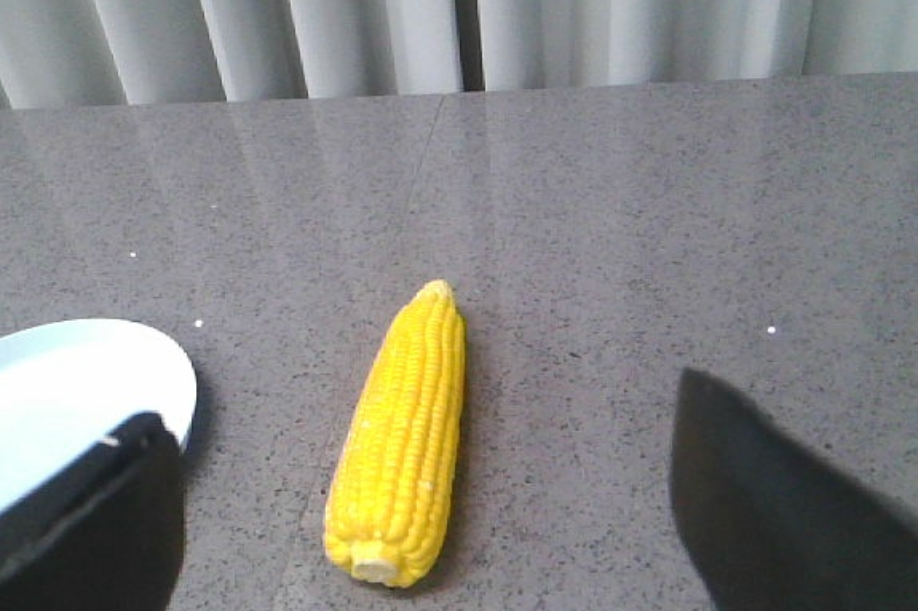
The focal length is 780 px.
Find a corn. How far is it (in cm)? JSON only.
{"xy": [387, 504], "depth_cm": 31.1}
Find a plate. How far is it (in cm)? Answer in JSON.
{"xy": [3, 415], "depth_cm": 44.2}
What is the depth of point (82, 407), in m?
0.439
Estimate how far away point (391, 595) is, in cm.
32.7
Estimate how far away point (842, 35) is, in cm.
69.0
